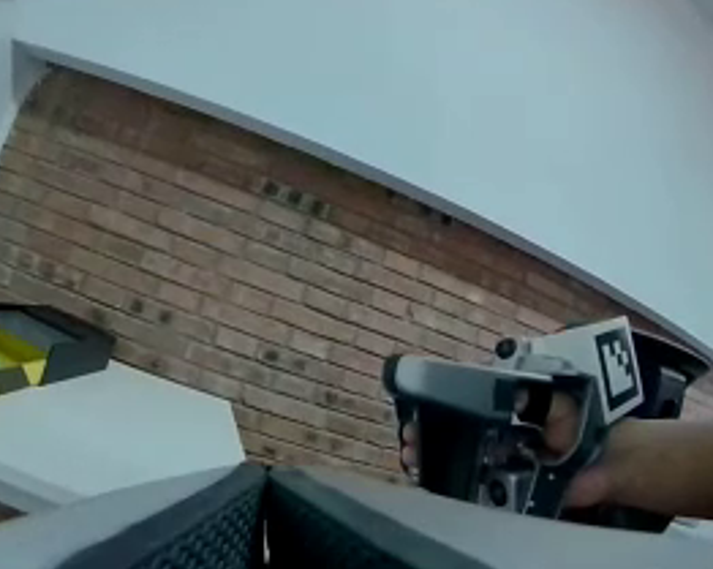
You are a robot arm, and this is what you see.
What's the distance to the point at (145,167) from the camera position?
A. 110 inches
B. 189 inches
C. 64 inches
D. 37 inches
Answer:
D
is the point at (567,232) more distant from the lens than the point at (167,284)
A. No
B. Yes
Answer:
B
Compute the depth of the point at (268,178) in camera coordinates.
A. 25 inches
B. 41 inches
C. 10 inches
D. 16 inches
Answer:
B
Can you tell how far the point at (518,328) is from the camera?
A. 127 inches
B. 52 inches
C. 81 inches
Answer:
B
